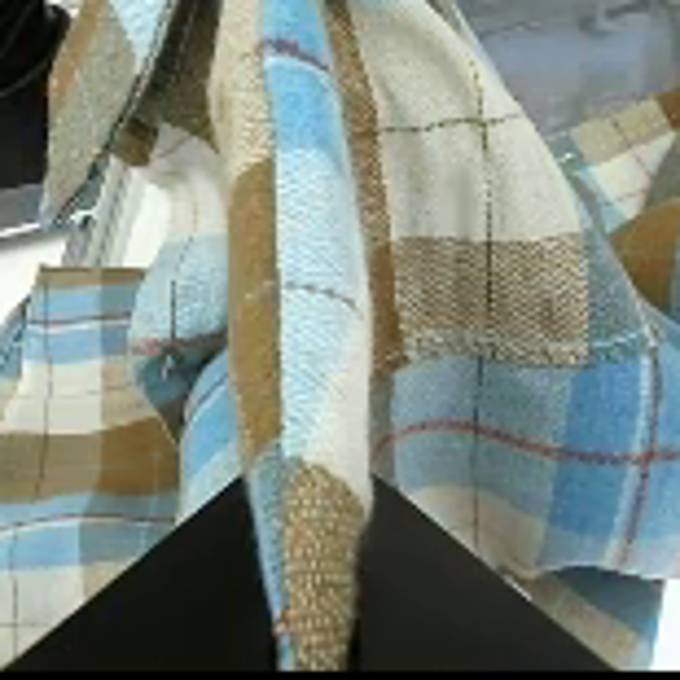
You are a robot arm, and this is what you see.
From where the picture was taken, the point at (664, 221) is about 45 centimetres away.
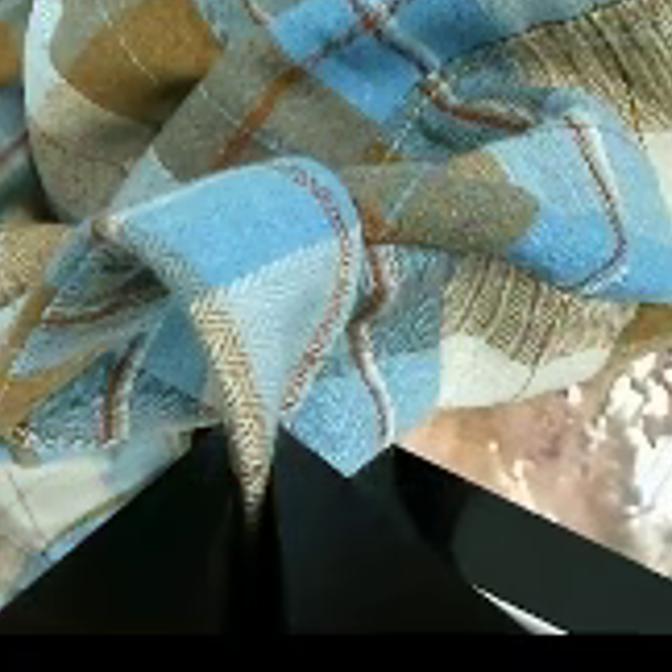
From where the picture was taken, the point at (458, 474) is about 36 centimetres away.
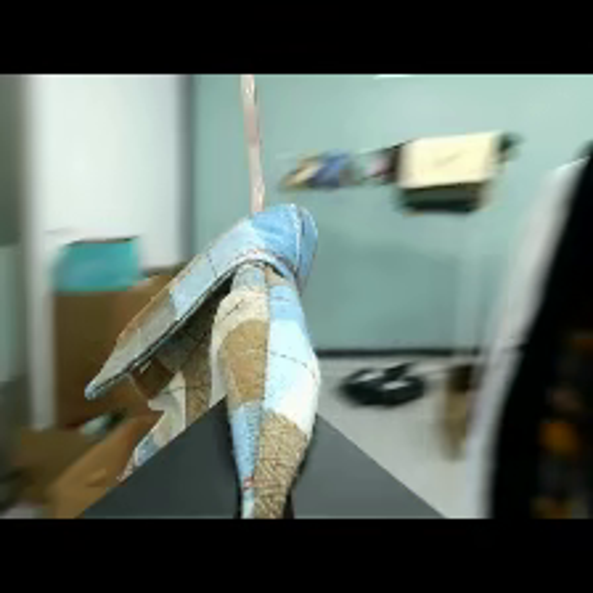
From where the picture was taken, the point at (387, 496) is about 15 centimetres away.
